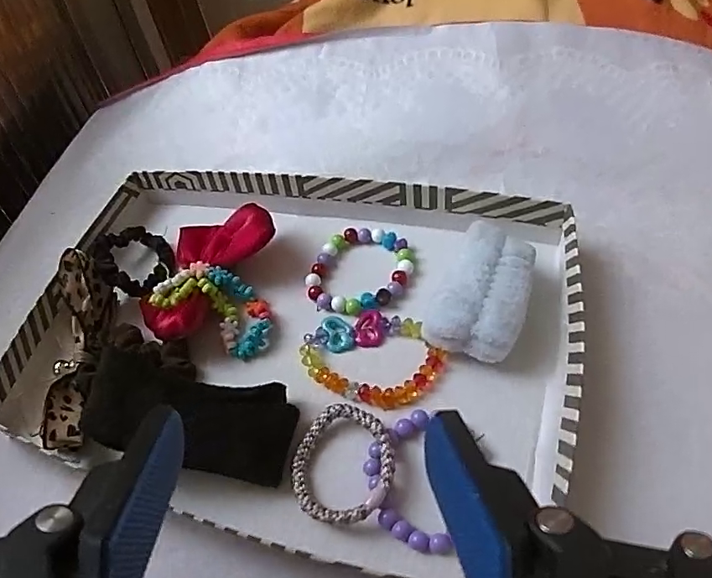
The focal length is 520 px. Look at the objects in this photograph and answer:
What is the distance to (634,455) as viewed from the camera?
0.23m

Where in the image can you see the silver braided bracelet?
[344, 474]

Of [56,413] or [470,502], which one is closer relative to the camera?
[470,502]

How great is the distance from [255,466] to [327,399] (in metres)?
0.06

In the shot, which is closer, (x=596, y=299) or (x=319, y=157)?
(x=596, y=299)

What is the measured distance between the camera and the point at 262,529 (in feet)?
0.76

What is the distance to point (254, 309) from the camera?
1.013 ft

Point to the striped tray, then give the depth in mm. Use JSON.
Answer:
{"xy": [572, 317], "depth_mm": 258}

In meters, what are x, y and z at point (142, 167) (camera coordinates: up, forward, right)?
(0.110, 0.425, -0.191)

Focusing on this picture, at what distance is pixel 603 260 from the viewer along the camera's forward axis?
0.31 metres

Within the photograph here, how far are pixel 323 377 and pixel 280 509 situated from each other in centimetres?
7.5

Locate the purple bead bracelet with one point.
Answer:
(411, 531)

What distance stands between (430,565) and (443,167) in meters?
0.27

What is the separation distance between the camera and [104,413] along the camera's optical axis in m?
0.22

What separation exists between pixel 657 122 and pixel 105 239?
1.411ft

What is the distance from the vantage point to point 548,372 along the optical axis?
10.48 inches

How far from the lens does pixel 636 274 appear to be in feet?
0.98

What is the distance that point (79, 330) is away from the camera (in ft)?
0.96

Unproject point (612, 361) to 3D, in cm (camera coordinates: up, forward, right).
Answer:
(-4.1, 26.6, 14.7)

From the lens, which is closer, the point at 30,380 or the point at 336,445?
the point at 336,445
